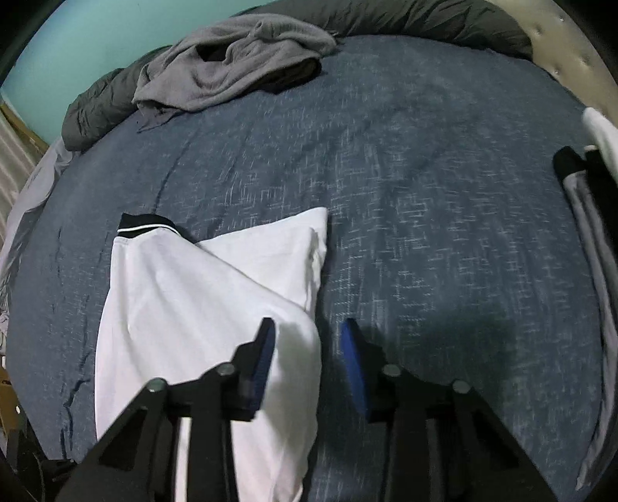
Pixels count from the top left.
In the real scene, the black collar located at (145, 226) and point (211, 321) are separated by 12.2 cm, point to point.
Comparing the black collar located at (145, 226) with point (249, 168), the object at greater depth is point (249, 168).
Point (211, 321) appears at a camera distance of 14.8 cm.
